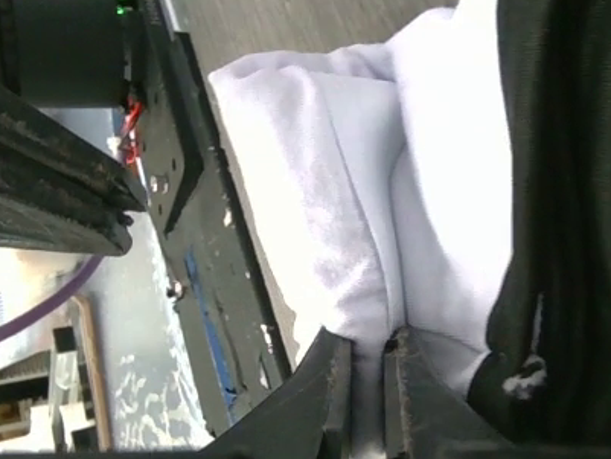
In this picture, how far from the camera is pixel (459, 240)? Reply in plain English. 0.127m, roughly.
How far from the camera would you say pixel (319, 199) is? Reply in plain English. Pixel (319, 199) sits about 0.132m away.
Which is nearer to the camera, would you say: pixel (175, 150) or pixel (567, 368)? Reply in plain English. Pixel (567, 368).
